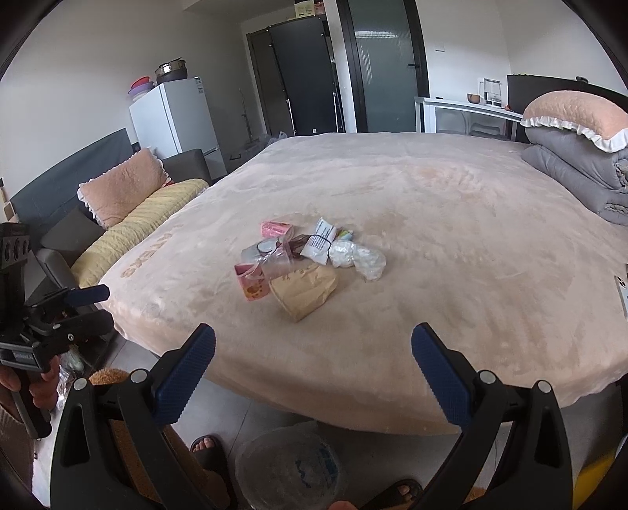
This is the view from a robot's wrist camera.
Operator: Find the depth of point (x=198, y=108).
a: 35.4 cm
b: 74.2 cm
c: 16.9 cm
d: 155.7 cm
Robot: d: 155.7 cm
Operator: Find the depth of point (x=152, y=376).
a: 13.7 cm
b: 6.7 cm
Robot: b: 6.7 cm
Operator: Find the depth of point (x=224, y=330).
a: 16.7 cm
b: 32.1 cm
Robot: b: 32.1 cm
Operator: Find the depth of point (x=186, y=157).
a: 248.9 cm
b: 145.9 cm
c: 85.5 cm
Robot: b: 145.9 cm
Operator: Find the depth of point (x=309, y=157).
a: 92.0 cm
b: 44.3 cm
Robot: a: 92.0 cm
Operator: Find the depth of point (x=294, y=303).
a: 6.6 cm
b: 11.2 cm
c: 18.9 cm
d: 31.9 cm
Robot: d: 31.9 cm
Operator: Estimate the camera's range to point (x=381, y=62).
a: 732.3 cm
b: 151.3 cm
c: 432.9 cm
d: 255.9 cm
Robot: b: 151.3 cm
